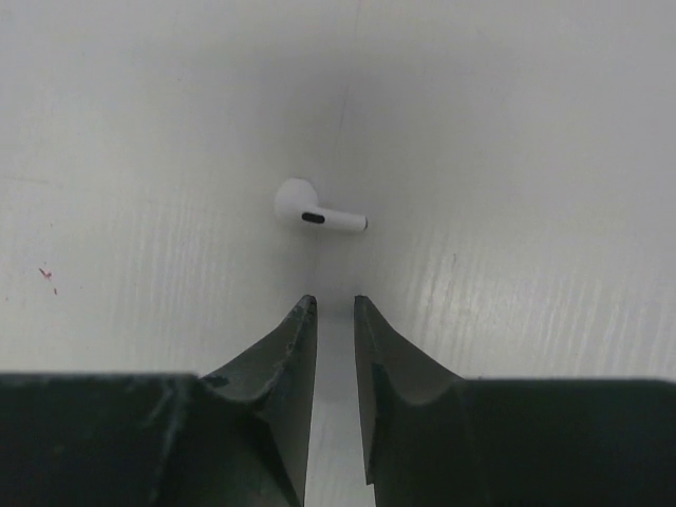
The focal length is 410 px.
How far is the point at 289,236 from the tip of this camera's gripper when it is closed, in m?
0.030

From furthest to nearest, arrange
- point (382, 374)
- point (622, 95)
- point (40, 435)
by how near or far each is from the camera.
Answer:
1. point (622, 95)
2. point (382, 374)
3. point (40, 435)

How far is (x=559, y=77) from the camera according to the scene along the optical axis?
0.466 feet

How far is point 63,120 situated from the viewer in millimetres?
151

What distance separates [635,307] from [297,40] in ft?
0.509

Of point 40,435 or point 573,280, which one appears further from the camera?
point 573,280

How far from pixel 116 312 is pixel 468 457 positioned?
0.514 ft

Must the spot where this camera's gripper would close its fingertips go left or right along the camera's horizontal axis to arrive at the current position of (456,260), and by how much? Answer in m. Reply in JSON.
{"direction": "right", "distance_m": 0.044}

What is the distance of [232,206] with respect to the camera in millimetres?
151

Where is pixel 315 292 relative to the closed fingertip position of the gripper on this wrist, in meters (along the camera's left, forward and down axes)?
(0.008, 0.003, -0.004)

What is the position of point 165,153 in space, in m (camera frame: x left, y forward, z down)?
(0.064, 0.151, -0.038)

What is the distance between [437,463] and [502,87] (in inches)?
5.41

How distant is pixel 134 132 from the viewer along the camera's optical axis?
15.1cm

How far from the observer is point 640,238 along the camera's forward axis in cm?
14.5

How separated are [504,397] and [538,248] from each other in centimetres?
12.9

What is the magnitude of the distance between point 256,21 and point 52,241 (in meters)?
0.112

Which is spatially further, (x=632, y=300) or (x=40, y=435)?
(x=632, y=300)

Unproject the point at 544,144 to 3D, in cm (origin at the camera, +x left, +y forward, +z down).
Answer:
(-7.2, 14.4, -4.0)

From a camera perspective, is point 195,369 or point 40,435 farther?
point 195,369

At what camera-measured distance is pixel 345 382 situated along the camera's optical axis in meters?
0.155

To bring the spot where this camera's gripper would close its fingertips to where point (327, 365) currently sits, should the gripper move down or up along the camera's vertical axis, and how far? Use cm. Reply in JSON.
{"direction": "down", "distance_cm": 2.4}

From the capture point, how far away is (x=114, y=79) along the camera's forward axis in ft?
0.490

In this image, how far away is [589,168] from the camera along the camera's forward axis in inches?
5.67

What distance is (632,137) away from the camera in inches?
5.61

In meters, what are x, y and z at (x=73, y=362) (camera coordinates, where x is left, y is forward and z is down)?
(0.104, 0.159, 0.042)

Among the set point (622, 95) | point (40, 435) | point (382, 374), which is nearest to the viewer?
point (40, 435)
